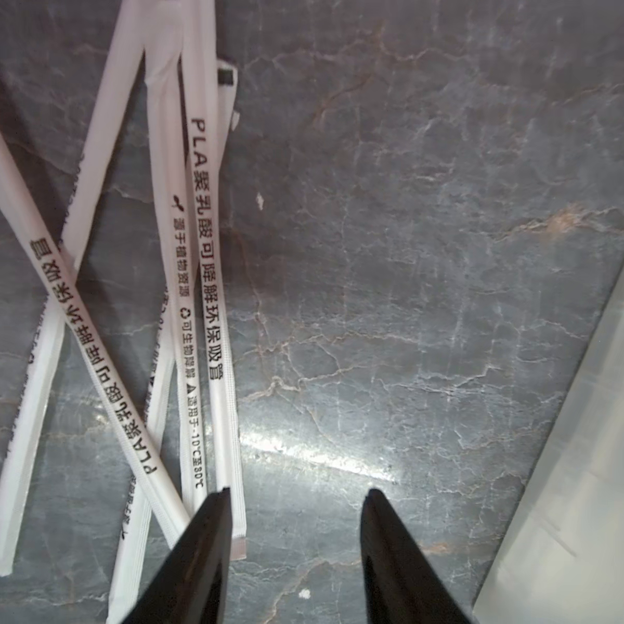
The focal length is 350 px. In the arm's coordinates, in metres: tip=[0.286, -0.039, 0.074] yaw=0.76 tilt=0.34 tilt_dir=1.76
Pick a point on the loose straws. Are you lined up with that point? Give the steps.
Loose straws: at (210, 270)
Going straight down, the gripper lands at: (267, 402)
Error right in the picture ≈ -0.022 m
Error up in the picture ≈ 0.057 m
Picture right, in the arm's axes = (cos(yaw), sin(yaw)) = (cos(0.76), sin(0.76)) = (0.725, 0.689)
Picture up, in the arm's axes = (-sin(yaw), cos(yaw)) = (-0.689, 0.725)
Move = error right * picture right + error up * picture up = -0.022 * (0.725, 0.689) + 0.057 * (-0.689, 0.725) = (-0.055, 0.026) m
New position = tip + move = (0.286, -0.039) + (-0.055, 0.026) = (0.231, -0.013) m
Distance to move = sqrt((-0.055)^2 + 0.026^2) = 0.061 m
Lined up (within 0.02 m)? 0.061 >= 0.02, so no
